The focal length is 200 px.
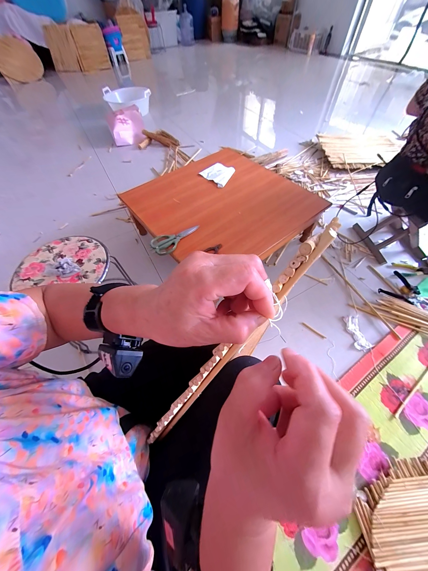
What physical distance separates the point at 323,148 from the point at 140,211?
146.8 centimetres

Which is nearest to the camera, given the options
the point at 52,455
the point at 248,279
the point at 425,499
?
the point at 248,279

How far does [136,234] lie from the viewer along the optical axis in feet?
3.796

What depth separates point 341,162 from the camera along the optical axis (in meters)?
1.388

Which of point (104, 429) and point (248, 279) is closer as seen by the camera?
point (248, 279)

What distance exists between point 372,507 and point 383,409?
0.815ft

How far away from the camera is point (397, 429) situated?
0.608 metres

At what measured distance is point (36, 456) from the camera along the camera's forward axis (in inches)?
7.46

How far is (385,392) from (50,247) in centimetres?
120.8

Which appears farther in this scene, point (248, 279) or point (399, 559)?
point (399, 559)

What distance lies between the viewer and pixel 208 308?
0.150 m

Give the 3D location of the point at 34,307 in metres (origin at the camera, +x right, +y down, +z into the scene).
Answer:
(-0.220, 0.028, 0.249)

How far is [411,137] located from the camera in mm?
712

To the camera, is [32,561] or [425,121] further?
[425,121]

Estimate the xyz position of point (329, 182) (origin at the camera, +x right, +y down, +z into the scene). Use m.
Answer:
(0.753, -0.671, 1.331)

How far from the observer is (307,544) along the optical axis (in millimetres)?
492

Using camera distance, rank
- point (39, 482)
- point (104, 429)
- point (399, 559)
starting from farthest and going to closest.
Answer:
1. point (399, 559)
2. point (104, 429)
3. point (39, 482)

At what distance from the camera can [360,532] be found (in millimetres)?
507

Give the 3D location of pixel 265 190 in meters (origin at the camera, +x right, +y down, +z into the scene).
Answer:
(0.240, -0.439, 0.941)

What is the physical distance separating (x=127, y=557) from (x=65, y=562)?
0.235 feet

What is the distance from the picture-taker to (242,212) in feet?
2.949

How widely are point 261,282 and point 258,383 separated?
0.217 feet

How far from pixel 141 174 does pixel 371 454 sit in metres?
2.152
